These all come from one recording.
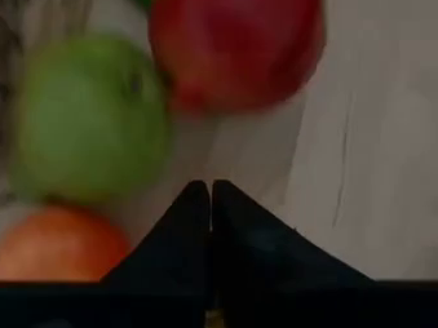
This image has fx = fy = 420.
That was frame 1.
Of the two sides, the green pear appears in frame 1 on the left.
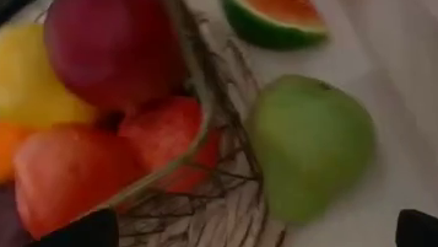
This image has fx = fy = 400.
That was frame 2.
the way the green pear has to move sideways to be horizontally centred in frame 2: left.
